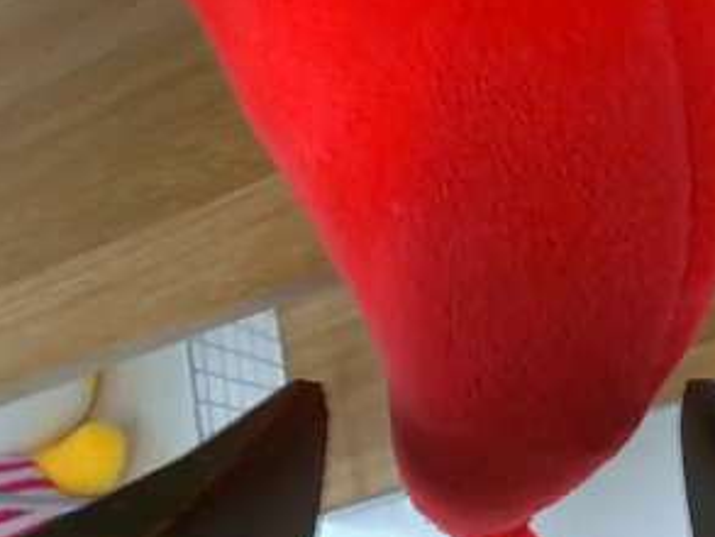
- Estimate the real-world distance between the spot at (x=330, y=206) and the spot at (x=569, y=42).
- approximately 3.6 centimetres
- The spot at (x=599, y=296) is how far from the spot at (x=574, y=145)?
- approximately 1.9 centimetres
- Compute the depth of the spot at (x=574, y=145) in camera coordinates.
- approximately 10.2 centimetres
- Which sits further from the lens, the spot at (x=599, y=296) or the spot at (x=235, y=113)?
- the spot at (x=235, y=113)
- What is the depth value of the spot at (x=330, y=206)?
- approximately 11.8 centimetres
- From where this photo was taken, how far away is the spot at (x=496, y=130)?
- approximately 10.3 centimetres
